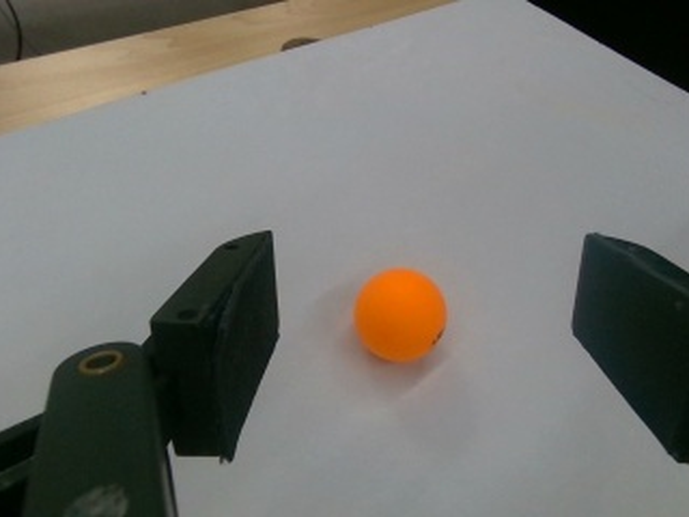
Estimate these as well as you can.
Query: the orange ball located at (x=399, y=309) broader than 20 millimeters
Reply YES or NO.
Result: YES
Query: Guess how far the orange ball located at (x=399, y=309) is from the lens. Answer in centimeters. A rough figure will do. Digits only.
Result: 19
